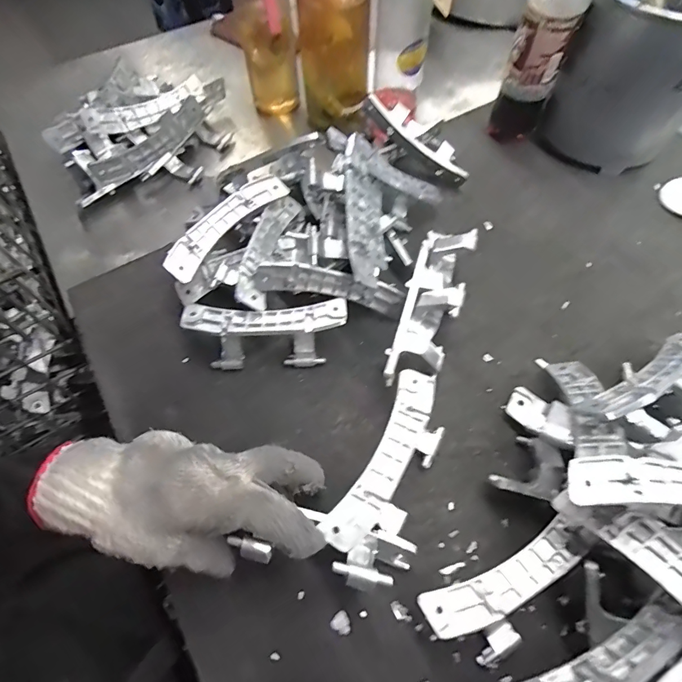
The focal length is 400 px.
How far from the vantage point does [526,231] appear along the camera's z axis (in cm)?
48.5

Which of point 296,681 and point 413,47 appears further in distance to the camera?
point 413,47

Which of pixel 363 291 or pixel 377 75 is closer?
pixel 363 291

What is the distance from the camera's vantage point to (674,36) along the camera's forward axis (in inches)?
15.21

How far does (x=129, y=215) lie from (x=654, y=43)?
24.04 inches

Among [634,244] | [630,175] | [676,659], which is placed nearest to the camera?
[676,659]

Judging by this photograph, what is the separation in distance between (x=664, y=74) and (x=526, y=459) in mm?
411

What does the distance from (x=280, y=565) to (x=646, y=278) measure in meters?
0.475

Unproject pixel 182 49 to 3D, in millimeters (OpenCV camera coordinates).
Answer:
(-264, -487, 675)

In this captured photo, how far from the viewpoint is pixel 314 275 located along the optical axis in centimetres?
39.0

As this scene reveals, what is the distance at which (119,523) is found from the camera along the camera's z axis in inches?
9.60

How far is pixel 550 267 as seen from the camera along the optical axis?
46.1cm

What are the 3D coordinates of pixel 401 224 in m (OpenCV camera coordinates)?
(0.070, -0.136, 0.470)

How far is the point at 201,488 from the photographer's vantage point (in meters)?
0.257

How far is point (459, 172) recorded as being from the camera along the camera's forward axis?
1.604 feet

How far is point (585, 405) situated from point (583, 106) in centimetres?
38.4

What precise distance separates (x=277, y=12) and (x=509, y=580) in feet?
2.065

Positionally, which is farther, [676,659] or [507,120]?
[507,120]

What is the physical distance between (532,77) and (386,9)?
0.613ft

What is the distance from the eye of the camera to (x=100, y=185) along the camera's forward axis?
500mm

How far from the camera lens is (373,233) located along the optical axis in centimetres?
40.1

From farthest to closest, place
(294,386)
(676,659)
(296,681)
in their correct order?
(294,386), (296,681), (676,659)

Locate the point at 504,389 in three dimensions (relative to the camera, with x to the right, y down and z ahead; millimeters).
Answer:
(157, 47, 389)
